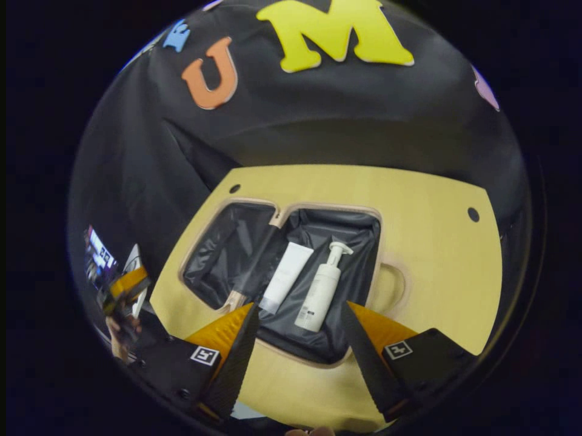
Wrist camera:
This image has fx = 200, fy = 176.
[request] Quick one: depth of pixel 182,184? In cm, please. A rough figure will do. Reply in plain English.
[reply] From where the picture was taken, pixel 182,184 is about 78 centimeters away.
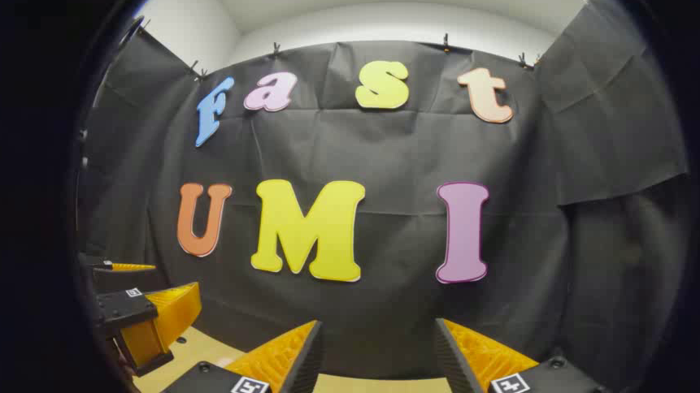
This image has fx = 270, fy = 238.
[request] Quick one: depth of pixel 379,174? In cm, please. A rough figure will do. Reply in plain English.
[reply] From where the picture was taken, pixel 379,174 is about 86 centimeters away.
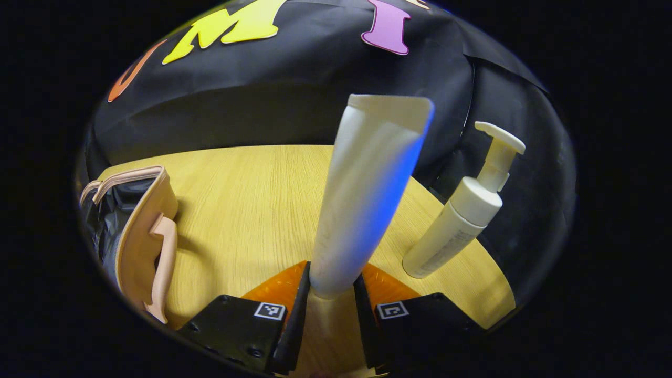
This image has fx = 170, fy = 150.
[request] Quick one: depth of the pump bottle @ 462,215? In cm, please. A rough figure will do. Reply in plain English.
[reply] From where the picture was taken, the pump bottle @ 462,215 is about 9 centimeters away.
